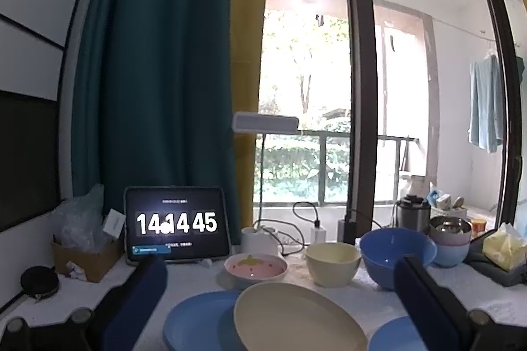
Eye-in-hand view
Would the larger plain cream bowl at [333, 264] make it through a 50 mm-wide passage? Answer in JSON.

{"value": false}

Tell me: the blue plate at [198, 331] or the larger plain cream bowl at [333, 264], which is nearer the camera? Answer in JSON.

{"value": "blue plate"}

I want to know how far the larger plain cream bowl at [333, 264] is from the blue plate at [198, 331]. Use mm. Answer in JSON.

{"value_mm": 270}

